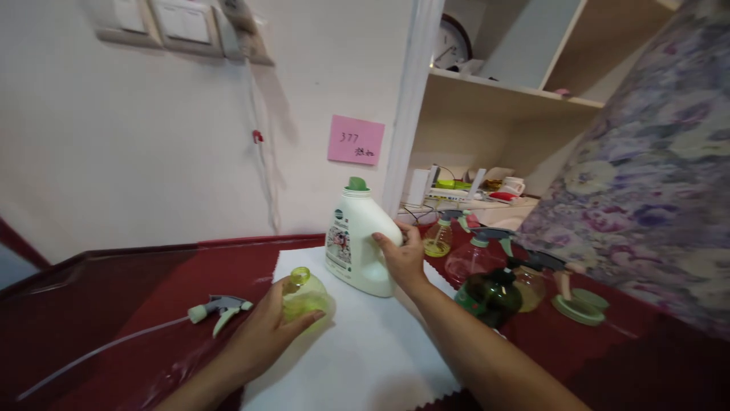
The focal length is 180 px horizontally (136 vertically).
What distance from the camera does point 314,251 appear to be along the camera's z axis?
0.496 m

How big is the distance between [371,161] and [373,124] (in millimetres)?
119

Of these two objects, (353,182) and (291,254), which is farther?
(291,254)

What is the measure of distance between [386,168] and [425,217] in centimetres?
29.7

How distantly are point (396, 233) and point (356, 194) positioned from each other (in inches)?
4.62

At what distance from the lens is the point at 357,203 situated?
0.326m

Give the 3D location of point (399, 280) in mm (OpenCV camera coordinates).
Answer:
(61, 150, 271)

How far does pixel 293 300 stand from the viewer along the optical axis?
12.12 inches

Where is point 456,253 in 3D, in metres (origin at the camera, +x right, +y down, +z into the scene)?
(0.231, 0.152, 0.427)

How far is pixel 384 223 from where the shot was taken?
0.322 m

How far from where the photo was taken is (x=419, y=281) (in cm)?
26.6

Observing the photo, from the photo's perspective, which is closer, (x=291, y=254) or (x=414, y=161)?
(x=291, y=254)

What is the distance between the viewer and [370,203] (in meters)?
0.331

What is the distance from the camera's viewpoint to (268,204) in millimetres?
497

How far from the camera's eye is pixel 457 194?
80.4cm

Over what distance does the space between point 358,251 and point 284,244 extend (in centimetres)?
30.1

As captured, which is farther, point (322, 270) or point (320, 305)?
point (322, 270)

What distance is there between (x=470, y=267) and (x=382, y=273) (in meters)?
0.231

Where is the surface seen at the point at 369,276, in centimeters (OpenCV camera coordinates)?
(1.9, 18.3, 34.6)

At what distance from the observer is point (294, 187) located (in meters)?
0.486

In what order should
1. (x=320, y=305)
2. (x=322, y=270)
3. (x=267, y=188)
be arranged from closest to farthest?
(x=320, y=305) < (x=322, y=270) < (x=267, y=188)

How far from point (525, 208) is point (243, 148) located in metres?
1.129

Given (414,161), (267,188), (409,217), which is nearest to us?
(267,188)
